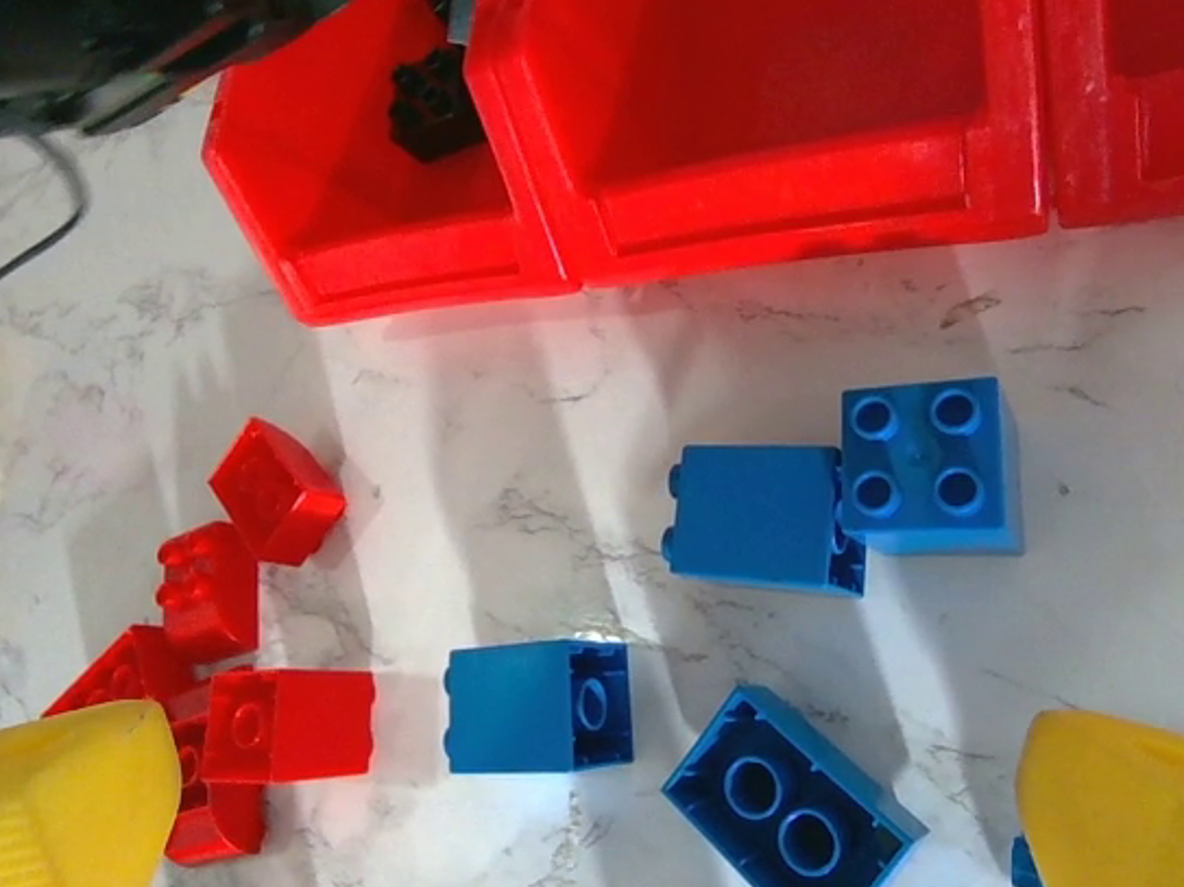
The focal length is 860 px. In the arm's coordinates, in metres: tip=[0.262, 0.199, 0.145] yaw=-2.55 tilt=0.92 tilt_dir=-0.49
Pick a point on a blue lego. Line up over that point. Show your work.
Blue lego: pixel (794, 816)
Where the gripper would land: (896, 741)
Offset right in the picture ≈ -0.017 m
Offset up in the picture ≈ -0.015 m
Picture right, in the arm's axes = (cos(yaw), sin(yaw)) = (cos(-2.55), sin(-2.55)) = (-0.830, -0.558)
Picture up, in the arm's axes = (-sin(yaw), cos(yaw)) = (0.558, -0.830)
Move = offset right · picture right + offset up · picture up = -0.017 · (-0.830, -0.558) + (-0.015) · (0.558, -0.830) = (0.006, 0.022) m
New position = tip + move = (0.262, 0.199) + (0.006, 0.022) = (0.268, 0.221) m
Distance to move = √(0.006² + 0.022²) = 0.023 m
Lined up before moving (within 0.02 m)? 0.023 ≥ 0.02, so no
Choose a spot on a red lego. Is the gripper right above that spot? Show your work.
Red lego: pixel (280, 500)
Where the gripper would land: (896, 741)
Offset right in the picture ≈ -0.194 m
Offset up in the picture ≈ 0.076 m
Picture right, in the arm's axes = (cos(yaw), sin(yaw)) = (cos(-2.55), sin(-2.55)) = (-0.830, -0.558)
Picture up, in the arm's axes = (-sin(yaw), cos(yaw)) = (0.558, -0.830)
Move = offset right · picture right + offset up · picture up = -0.194 · (-0.830, -0.558) + 0.076 · (0.558, -0.830) = (0.203, 0.045) m
New position = tip + move = (0.262, 0.199) + (0.203, 0.045) = (0.465, 0.244) m
Distance to move = √(0.203² + 0.045²) = 0.208 m
Lined up (within 0.02 m)? 0.208 ≥ 0.02, so no
